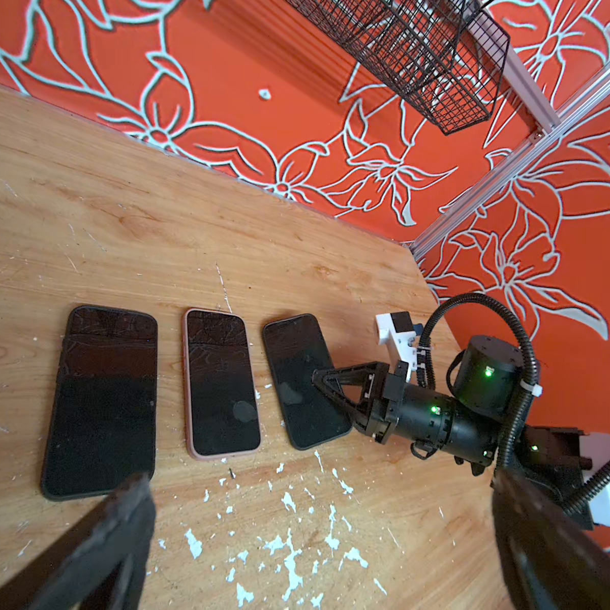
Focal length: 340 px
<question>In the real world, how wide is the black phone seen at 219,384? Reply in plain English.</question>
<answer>The estimated width of the black phone seen at 219,384 is 2.8 inches.</answer>
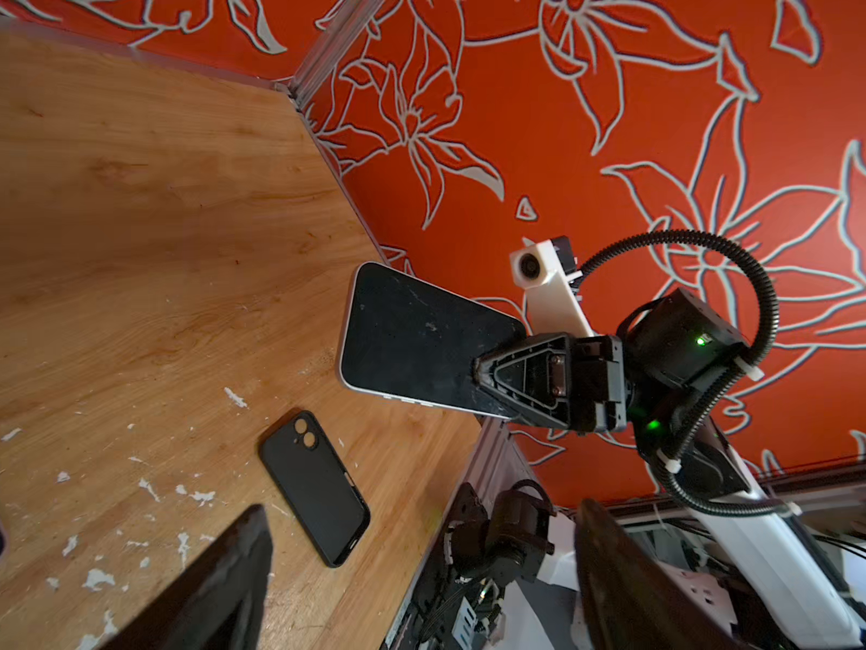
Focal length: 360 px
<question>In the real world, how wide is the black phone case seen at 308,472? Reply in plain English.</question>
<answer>The estimated width of the black phone case seen at 308,472 is 3.0 inches.</answer>
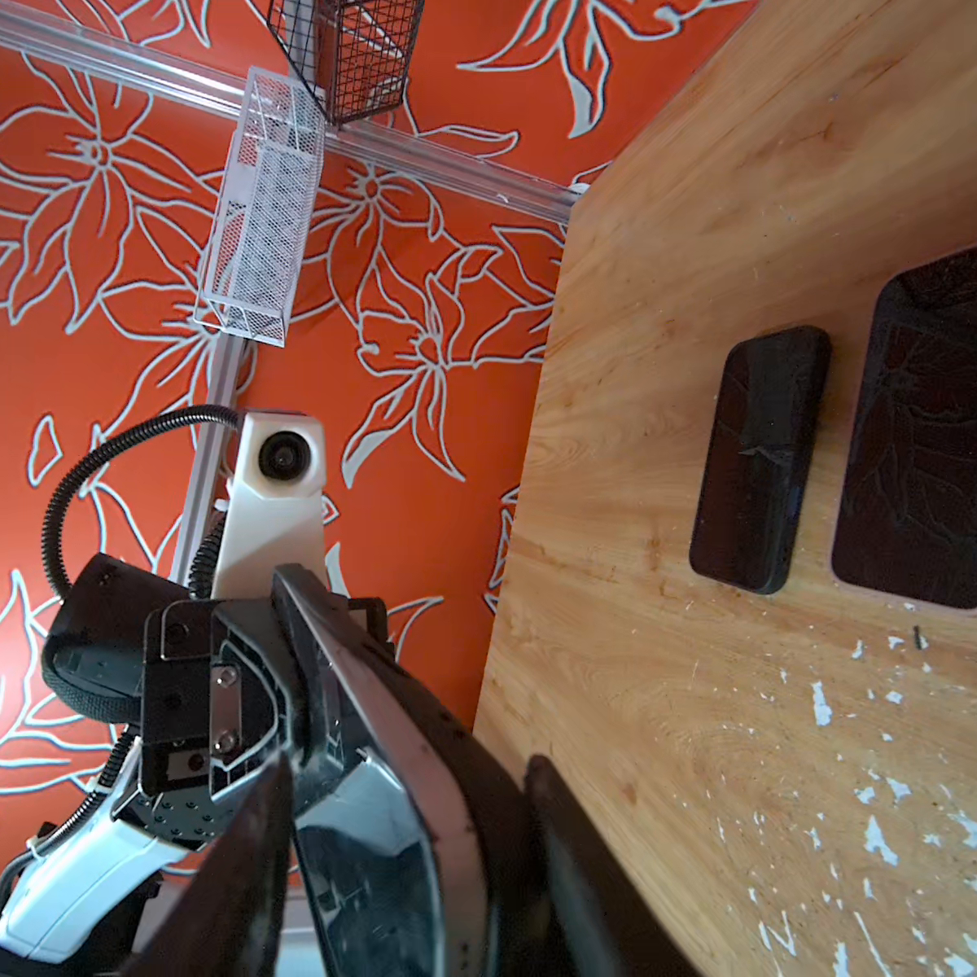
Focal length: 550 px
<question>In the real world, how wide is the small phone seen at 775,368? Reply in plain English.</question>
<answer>The estimated width of the small phone seen at 775,368 is 2.6 inches.</answer>
